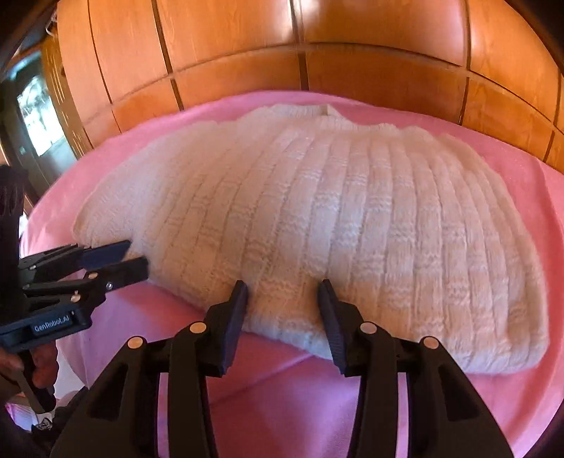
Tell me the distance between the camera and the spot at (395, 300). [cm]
9.8
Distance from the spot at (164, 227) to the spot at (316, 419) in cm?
16.2
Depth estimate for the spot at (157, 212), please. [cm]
16.1
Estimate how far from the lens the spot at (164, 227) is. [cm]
15.1
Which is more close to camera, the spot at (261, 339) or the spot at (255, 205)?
spot at (261, 339)
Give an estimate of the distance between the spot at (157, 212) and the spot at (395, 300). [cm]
18.2
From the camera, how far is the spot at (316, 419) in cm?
8.0
